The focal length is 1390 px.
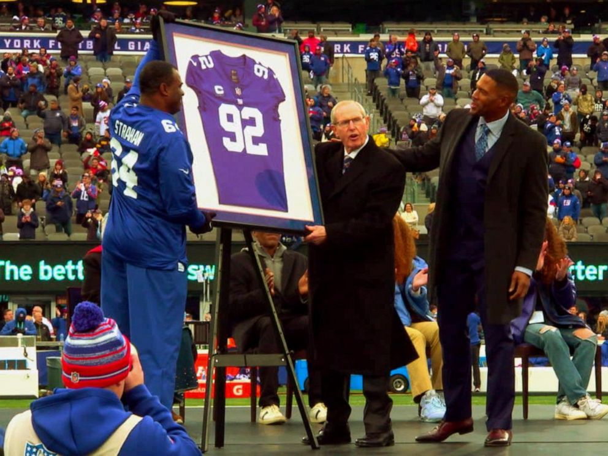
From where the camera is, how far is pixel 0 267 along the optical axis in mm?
24578

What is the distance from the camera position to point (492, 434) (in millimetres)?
7012

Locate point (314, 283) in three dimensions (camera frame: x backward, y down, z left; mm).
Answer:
(-7441, 296, -57)

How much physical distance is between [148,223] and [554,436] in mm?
2650

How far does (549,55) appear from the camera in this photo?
37000 mm

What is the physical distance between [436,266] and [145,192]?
5.49ft

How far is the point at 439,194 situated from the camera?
720cm

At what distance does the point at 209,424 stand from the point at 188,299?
60.5 feet

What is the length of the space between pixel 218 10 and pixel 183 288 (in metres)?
35.8

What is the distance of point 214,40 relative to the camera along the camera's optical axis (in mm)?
7074

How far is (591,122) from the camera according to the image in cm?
3138

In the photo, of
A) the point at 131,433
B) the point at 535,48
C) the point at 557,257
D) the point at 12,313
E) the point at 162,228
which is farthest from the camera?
the point at 535,48

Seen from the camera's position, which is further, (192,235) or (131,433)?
(192,235)

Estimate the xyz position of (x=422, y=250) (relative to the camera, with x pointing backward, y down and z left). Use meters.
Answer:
(-24.05, 0.40, -2.05)

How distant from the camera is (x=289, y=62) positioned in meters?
7.38

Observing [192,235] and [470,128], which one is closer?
[470,128]

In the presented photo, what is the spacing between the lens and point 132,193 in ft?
21.2

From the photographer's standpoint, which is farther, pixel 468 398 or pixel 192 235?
pixel 192 235

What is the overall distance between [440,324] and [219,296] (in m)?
1.18

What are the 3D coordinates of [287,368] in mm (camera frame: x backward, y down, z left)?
(-7332, 737, 89)

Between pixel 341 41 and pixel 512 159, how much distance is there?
32.0m

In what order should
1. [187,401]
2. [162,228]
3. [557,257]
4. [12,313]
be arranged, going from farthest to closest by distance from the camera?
[12,313]
[187,401]
[557,257]
[162,228]

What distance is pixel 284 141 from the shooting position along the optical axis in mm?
7227
